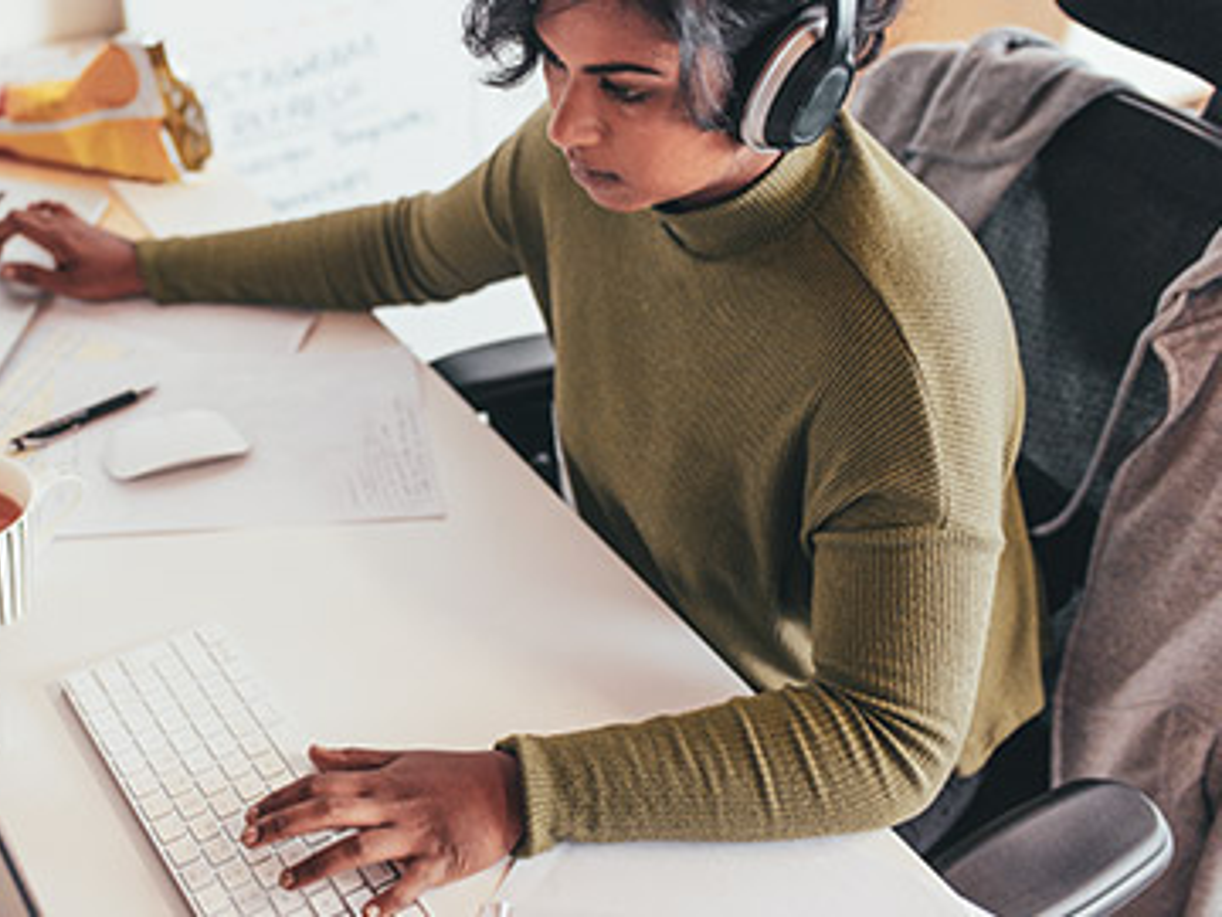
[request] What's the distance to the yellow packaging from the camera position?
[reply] 5.6 feet
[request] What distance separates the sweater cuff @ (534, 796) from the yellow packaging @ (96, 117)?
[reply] 2.6 feet
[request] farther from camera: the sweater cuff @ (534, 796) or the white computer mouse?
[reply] the white computer mouse
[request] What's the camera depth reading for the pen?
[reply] 4.8 feet
